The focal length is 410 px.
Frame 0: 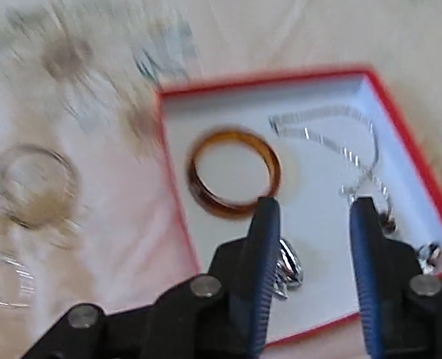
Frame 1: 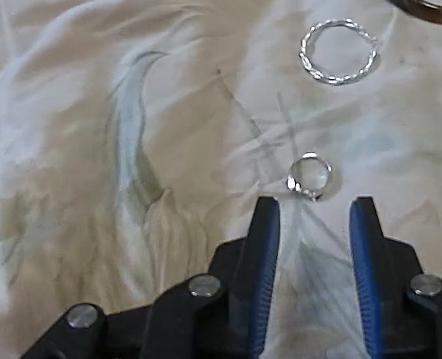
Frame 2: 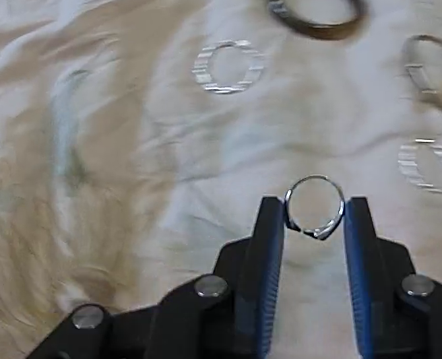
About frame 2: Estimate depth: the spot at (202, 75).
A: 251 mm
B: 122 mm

A

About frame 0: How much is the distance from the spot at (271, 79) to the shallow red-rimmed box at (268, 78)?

4 mm

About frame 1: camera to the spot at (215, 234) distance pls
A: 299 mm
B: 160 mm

B

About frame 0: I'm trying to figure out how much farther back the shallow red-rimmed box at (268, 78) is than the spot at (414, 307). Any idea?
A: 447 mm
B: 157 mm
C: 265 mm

C

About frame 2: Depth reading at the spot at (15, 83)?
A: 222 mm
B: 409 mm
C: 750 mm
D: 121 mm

A

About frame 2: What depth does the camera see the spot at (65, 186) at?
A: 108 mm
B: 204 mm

B

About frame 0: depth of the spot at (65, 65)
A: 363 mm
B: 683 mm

A

